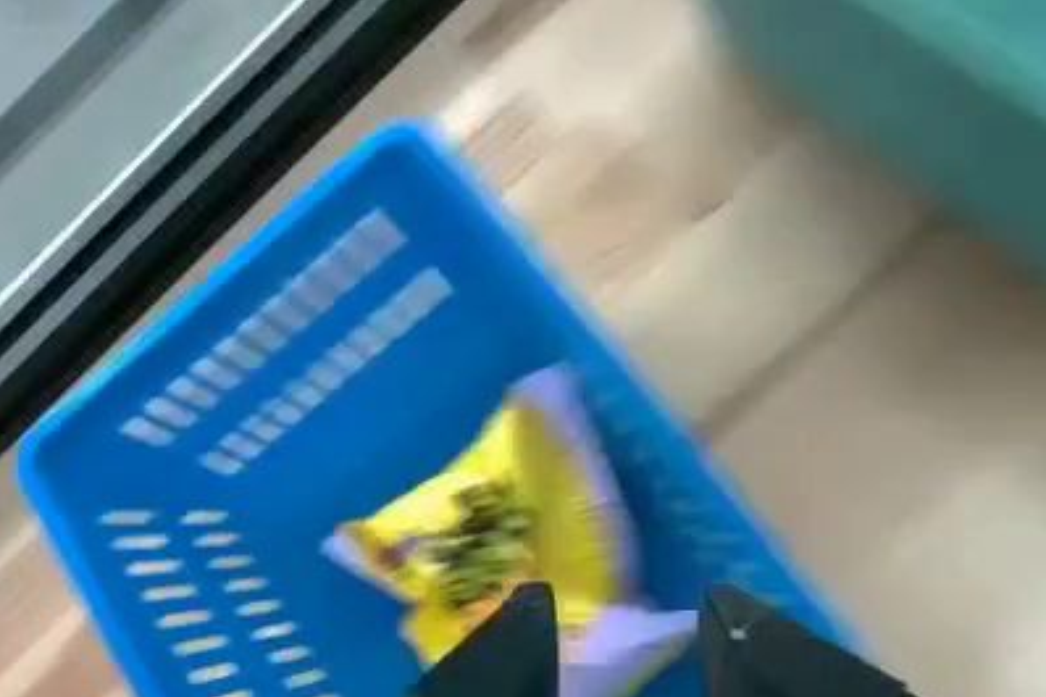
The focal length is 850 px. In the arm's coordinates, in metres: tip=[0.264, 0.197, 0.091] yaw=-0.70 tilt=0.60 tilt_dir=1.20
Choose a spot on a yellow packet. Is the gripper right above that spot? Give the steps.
Yellow packet: at (469, 548)
Going straight down, the gripper lands at: (673, 634)
Offset right in the image ≈ -0.043 m
Offset up in the image ≈ 0.019 m
Image right, in the arm's axes = (cos(yaw), sin(yaw)) = (cos(-0.70), sin(-0.70)) = (0.765, -0.644)
Image up, in the arm's axes = (-sin(yaw), cos(yaw)) = (0.644, 0.765)
Move = offset right × image right + offset up × image up = -0.043 × (0.765, -0.644) + 0.019 × (0.644, 0.765) = (-0.021, 0.042) m
Goal = tip + move = (0.264, 0.197) + (-0.021, 0.042) = (0.243, 0.239) m
Length of the move = √((-0.021)² + 0.042²) = 0.047 m
Lined up (within 0.02 m)? 0.047 ≥ 0.02, so no
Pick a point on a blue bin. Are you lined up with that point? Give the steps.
Blue bin: at (203, 464)
Going straight down, the gripper lands at: (673, 634)
Offset right in the image ≈ -0.115 m
Offset up in the image ≈ 0.042 m
Image right, in the arm's axes = (cos(yaw), sin(yaw)) = (cos(-0.70), sin(-0.70)) = (0.765, -0.644)
Image up, in the arm's axes = (-sin(yaw), cos(yaw)) = (0.644, 0.765)
Move = offset right × image right + offset up × image up = -0.115 × (0.765, -0.644) + 0.042 × (0.644, 0.765) = (-0.061, 0.106) m
Goal = tip + move = (0.264, 0.197) + (-0.061, 0.106) = (0.203, 0.303) m
Length of the move = √((-0.061)² + 0.106²) = 0.122 m
Lined up (within 0.02 m)? 0.122 ≥ 0.02, so no
